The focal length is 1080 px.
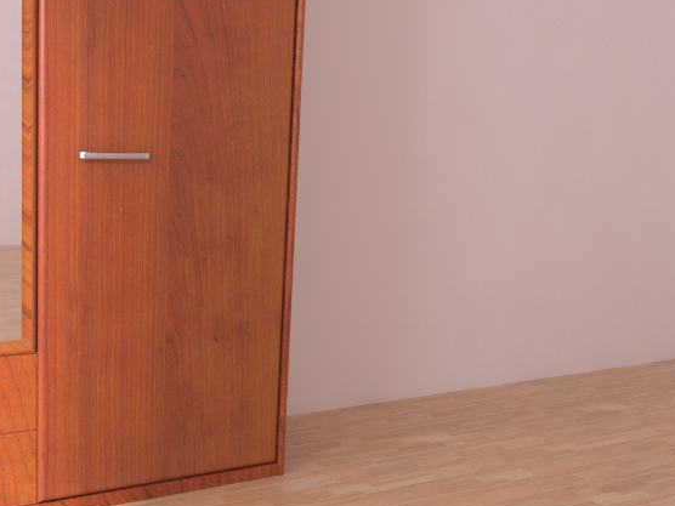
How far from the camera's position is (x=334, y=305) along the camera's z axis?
11.9 ft

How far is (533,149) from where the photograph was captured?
4022mm

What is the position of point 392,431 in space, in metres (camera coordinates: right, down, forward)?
(0.18, 0.58, 3.49)

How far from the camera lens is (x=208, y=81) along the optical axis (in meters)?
2.73

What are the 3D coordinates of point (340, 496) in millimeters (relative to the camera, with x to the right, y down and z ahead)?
(8, 663, 2909)

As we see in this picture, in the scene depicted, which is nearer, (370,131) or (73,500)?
(73,500)

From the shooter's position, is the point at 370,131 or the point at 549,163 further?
the point at 549,163

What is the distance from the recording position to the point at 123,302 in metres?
2.69

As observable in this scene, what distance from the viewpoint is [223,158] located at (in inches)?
110

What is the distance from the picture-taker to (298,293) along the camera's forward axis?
353 cm

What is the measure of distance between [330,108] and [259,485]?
49.2 inches

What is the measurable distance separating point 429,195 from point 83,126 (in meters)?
1.53

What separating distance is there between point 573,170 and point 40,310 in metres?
2.31

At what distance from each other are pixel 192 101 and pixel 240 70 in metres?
0.16

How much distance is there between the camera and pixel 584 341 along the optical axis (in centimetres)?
435

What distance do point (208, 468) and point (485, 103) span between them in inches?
67.2

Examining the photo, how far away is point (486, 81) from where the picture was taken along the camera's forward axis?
12.6 ft

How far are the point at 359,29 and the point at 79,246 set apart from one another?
1345mm

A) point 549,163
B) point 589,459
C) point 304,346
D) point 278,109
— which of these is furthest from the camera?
point 549,163

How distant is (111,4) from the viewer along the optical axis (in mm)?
2553

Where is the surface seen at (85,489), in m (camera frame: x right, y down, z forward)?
(-0.64, 0.60, 2.71)

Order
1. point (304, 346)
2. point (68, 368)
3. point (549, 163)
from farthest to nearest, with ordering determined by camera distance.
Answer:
point (549, 163) > point (304, 346) > point (68, 368)

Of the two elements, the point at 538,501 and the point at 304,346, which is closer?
the point at 538,501
